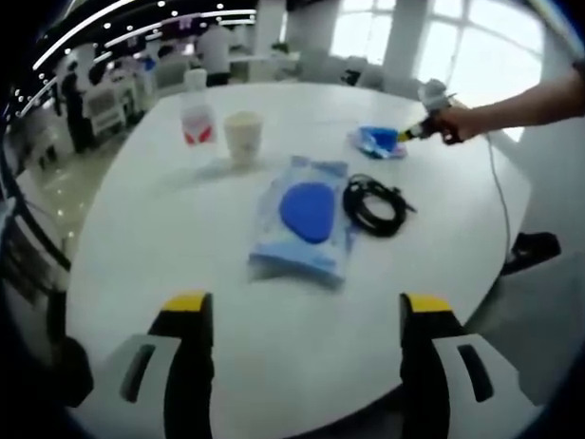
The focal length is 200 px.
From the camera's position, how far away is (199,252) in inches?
8.80

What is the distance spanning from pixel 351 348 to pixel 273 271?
118 mm

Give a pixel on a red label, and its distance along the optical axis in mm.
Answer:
[195,111], 235 mm

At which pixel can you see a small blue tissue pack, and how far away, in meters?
[376, 141], 0.419 meters

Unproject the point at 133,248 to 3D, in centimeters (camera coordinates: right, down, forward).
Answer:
(-21.8, 4.1, 21.2)

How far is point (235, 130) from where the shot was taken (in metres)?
0.288

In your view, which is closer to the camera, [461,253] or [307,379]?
[307,379]

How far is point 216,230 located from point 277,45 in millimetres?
3723

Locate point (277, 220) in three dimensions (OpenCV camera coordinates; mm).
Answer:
(-18, 2, 251)

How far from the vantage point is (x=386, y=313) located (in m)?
0.189

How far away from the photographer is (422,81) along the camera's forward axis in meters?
1.826

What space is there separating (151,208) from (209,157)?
128mm

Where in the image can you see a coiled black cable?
[374, 204]

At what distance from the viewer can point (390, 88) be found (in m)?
1.184

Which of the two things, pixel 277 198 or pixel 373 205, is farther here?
pixel 373 205

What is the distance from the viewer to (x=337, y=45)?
2840mm

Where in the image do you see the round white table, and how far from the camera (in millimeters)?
(181, 246), 226 millimeters

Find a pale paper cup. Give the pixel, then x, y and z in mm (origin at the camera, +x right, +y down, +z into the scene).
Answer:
(243, 137), at (-79, -130, 298)

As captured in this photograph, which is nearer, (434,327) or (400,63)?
(434,327)

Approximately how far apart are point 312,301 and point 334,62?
2911 millimetres

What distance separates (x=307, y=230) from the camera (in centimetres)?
24.6

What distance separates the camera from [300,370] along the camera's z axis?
0.486 feet
